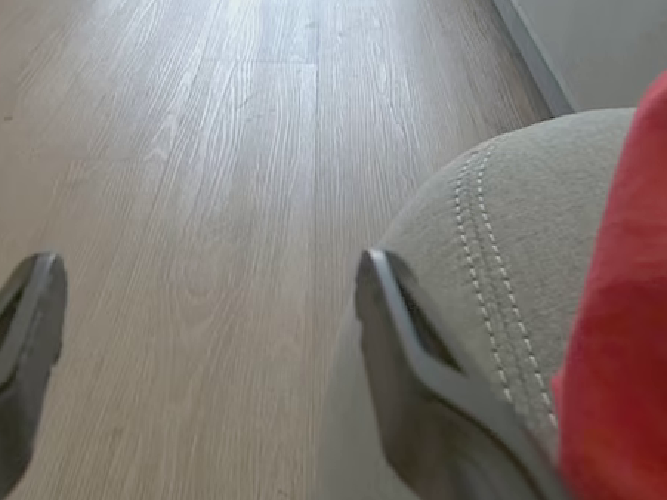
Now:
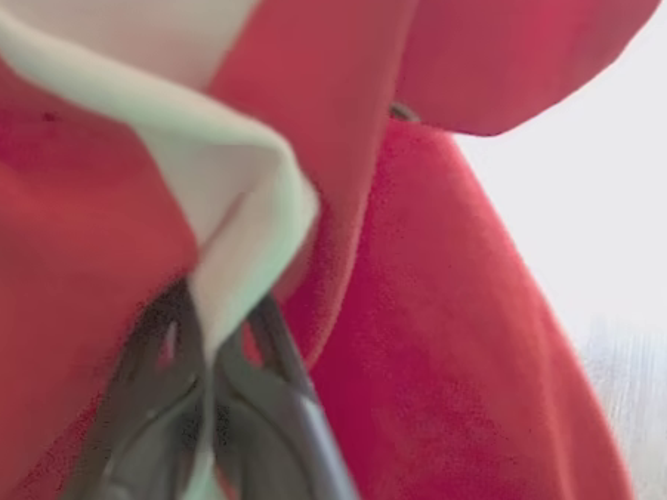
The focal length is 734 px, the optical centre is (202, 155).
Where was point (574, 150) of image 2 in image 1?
[230, 21]
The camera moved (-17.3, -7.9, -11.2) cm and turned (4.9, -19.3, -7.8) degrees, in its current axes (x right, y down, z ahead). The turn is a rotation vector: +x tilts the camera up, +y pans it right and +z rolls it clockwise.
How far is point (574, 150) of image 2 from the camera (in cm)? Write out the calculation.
Match in image 1: (230, 21)
Lens distortion: small
Corrected for the turn = (230, 21) rotated by (-4.9, 19.3, 7.8) degrees = (504, 101)
Disparity in x = 504 - 574 = -70 px
Pixels from centre = 504 - 202 = 302 px
Depth = (focal length * move right - pixels from centre * move ahead) / disparity = (734 * (-17.3) - 302 * (-11.2)) / (-70) = (-12698.2 - (-3382.4)) / (-70) = -9315.8 / (-70) = 133.1 cm
